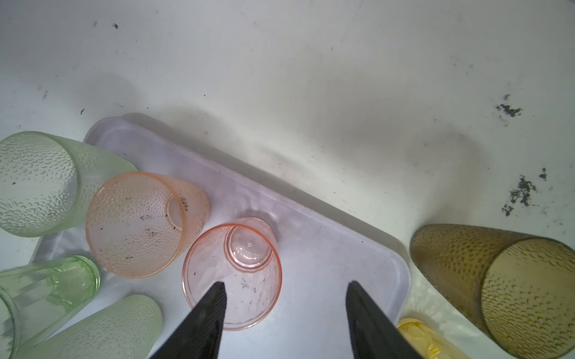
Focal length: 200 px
Which horizontal direction, as seen in the wrist camera image, should the frosted green tumbler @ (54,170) be moved so it's aligned with the gripper?
Right.
quick one: gripper goes right, does it move toward the tray @ (328,256)?
Yes.
Looking at the picture, is the frosted green tumbler down or up from the tray @ (328,256)? Just say which.
Up.
Imagine the robot picked up the frosted green tumbler and placed it at the tray @ (328,256). Would it have moved the object closer to the camera or farther from the camera?
Farther.
